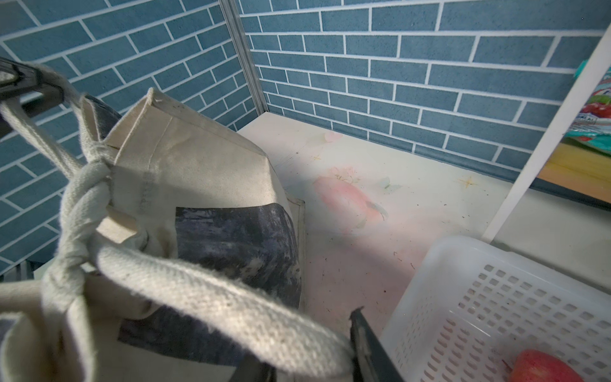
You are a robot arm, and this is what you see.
Checking: how far is the point at (x=312, y=30) from my camera right now? I need it in millimeters. Answer: 509 mm
For this photo, is the point at (x=300, y=143) or the point at (x=308, y=260) closer to the camera? Answer: The point at (x=308, y=260)
Nearer to camera: the point at (x=252, y=328), or the point at (x=210, y=180)? Answer: The point at (x=252, y=328)
Estimate the distance from the camera to the point at (x=496, y=307). I need it in millimeters. Answer: 246 mm
Please tell me the depth of the point at (x=500, y=167) as seen from the camera. I need it in millimeters. Answer: 428 mm
Calculate the distance from the point at (x=500, y=167) to the point at (x=312, y=30). I need it in millimeters. Answer: 494 mm
Distance, the point at (x=210, y=180) to the point at (x=496, y=307)? I need it in millimeters. Answer: 349 mm
